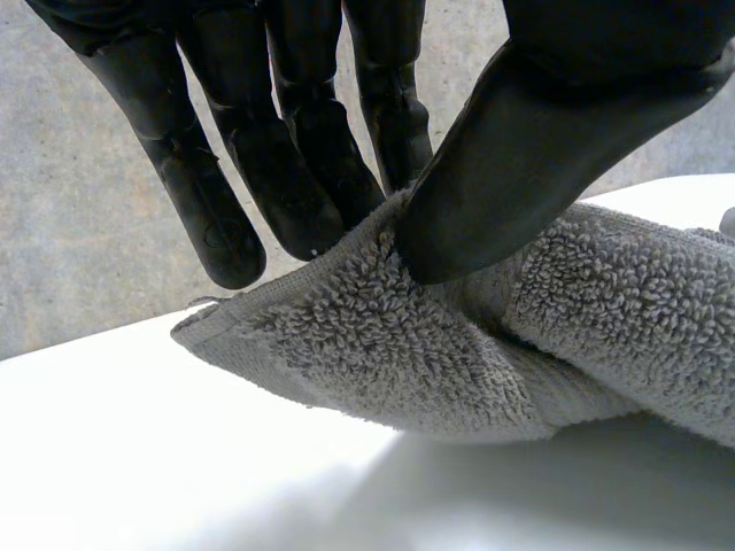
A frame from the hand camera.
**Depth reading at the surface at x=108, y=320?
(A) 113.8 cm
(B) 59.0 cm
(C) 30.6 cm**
B

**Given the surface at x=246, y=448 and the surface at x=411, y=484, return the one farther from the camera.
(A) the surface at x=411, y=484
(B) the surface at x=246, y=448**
B

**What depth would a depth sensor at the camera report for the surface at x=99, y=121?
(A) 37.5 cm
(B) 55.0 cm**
B

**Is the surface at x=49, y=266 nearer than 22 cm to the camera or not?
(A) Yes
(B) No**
B

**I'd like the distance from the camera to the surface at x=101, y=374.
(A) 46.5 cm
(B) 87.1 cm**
A

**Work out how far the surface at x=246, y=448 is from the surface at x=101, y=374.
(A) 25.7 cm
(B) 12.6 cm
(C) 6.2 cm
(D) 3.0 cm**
A

